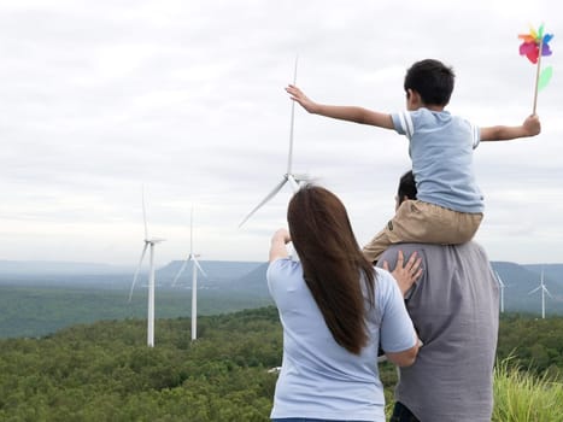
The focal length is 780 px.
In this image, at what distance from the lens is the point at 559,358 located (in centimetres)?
1717

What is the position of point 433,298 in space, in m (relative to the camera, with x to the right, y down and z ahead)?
(0.62, 0.36, 3.19)

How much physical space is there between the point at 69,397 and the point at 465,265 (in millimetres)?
14864

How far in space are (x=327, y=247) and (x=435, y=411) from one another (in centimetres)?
93

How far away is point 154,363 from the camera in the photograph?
24.5 meters

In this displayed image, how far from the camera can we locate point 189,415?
40.6 feet

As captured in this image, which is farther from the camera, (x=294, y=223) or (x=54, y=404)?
(x=54, y=404)

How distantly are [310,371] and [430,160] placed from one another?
3.42 ft

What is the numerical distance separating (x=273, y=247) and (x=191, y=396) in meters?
12.6

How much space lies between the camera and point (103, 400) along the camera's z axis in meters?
15.1

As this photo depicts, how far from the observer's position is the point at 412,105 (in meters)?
3.48

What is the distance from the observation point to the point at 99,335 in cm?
4607

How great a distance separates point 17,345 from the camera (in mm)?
34084

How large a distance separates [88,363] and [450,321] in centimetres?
2315

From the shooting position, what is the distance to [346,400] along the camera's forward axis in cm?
290

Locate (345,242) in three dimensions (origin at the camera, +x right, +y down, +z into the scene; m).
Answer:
(0.23, 0.12, 2.84)

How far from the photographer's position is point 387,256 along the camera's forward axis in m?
3.29

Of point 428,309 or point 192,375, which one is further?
point 192,375

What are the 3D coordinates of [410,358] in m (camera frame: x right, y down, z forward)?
(0.50, 0.57, 3.02)

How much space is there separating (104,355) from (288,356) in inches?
966

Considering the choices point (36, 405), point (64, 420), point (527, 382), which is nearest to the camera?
point (527, 382)

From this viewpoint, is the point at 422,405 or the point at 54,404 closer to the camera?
the point at 422,405

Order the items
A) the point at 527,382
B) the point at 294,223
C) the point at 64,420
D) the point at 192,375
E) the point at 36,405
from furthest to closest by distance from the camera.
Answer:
the point at 192,375 > the point at 36,405 > the point at 64,420 > the point at 527,382 > the point at 294,223
